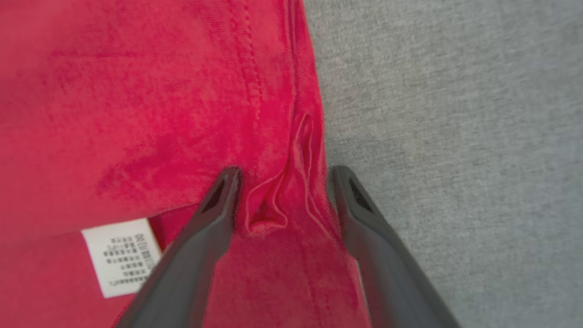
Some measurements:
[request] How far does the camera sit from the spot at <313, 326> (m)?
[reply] 0.107 m.
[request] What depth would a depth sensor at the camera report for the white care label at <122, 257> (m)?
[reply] 0.097 m.
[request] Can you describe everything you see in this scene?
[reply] Two dark gripper fingers reach in from the bottom edge, on either side of a fold in a piece of red fabric. The red fabric has visible seams and a small white tag with dark markings on it. It lies on a plain grey surface that fills the right side of the view.
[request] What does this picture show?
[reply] A close view of a gripper's dark fingers at the edge of a folded red cloth item with a white tag, lying on a grey surface.
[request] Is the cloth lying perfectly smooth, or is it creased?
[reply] Creased and folded over
